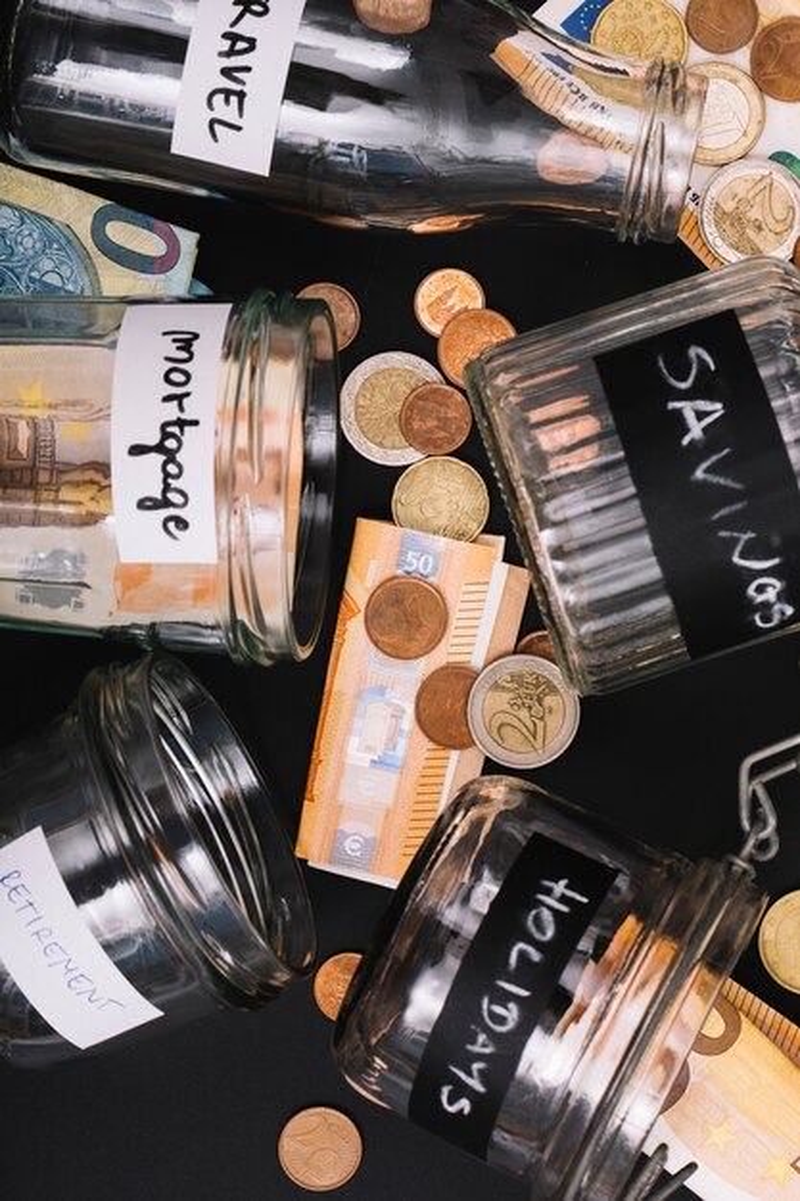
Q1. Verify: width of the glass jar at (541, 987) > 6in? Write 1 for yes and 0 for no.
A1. 0

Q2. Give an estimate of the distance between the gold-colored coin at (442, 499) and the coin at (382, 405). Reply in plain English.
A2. Measured point to point, the gold-colored coin at (442, 499) and the coin at (382, 405) are 1.0in apart.

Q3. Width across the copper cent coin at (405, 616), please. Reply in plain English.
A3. The physical width of the copper cent coin at (405, 616) comes out to 0.7in.

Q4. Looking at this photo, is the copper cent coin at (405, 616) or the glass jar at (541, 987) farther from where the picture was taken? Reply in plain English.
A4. Measured from the camera, the farther of the copper cent coin at (405, 616) and the glass jar at (541, 987) is the copper cent coin.

